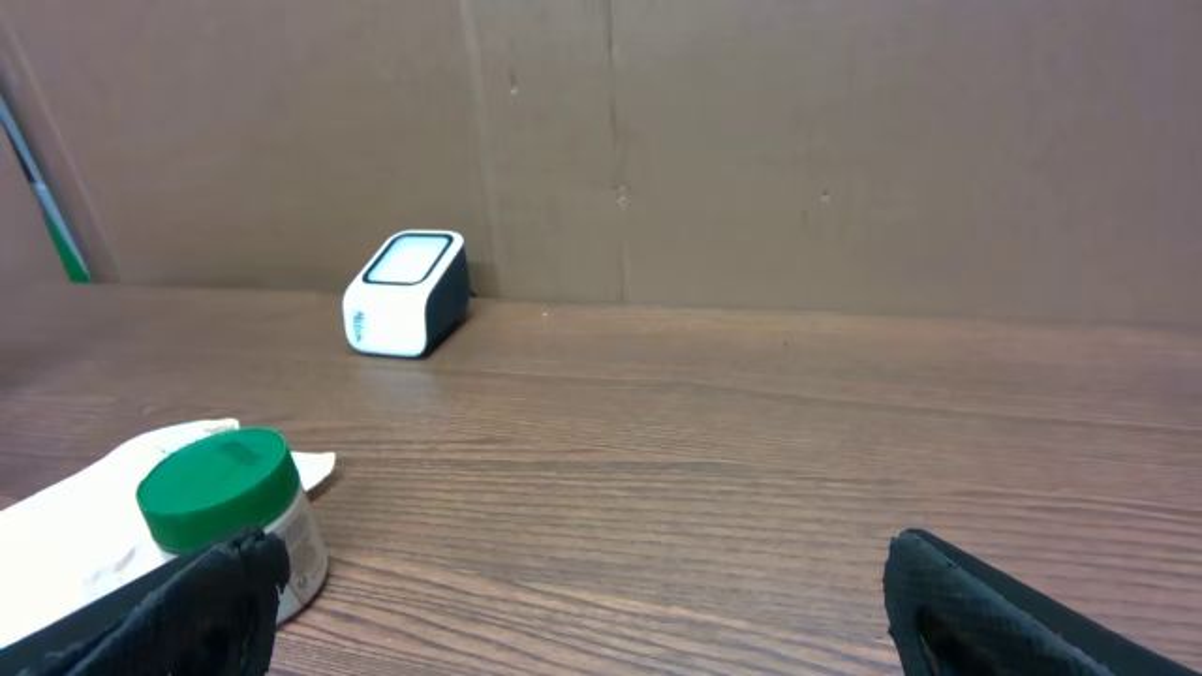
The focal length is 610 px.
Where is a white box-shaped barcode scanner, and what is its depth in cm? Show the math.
Pixel: (406, 297)
Endpoints: (344, 292), (468, 292)
Span in the image = 468 - 344 = 124 px
True span ≈ 11.7 cm
Depth = focal length * true span / span in the image = 610 * 11.7 / 124 = 57.6 cm
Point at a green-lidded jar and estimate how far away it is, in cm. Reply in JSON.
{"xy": [218, 489], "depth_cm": 27.8}
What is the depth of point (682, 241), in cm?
61.2
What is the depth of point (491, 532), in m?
0.360
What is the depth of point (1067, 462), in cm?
37.9
